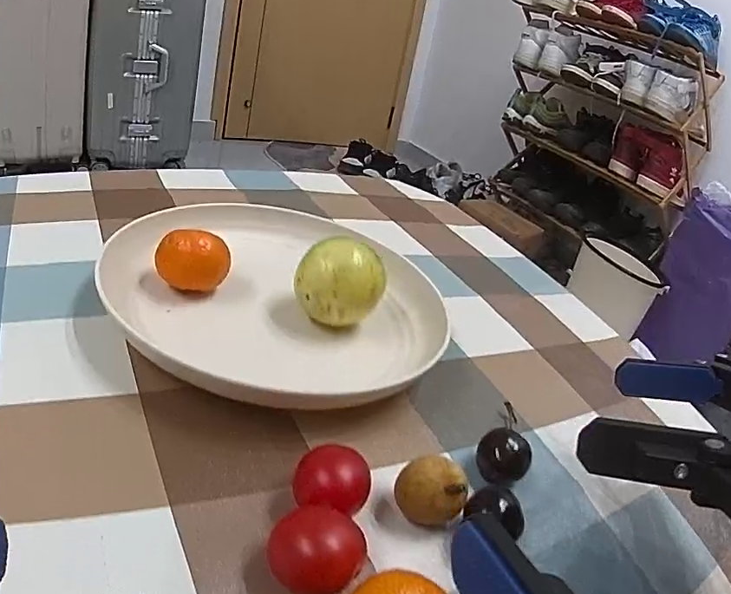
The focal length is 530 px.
Depth of pixel [37, 136] from the viewer? Give it in m. Maybe 1.3 m.
Length of the straight line joining pixel [359, 309] and pixel [598, 47]? Give it in m. The distance is about 1.5 m.
How far into the scene is pixel [598, 47], counting from the camera? Give it in m. That's 1.4 m.
For pixel [143, 127] and pixel [359, 309], whose distance to the camera is larger? It's pixel [143, 127].
Measure how far pixel [37, 136] and pixel [220, 26] are from each other. Give it in m. ~0.9 m
Estimate the distance from the camera to pixel [55, 97]. Give it in m. The camera is 1.3 m from pixel [55, 97].
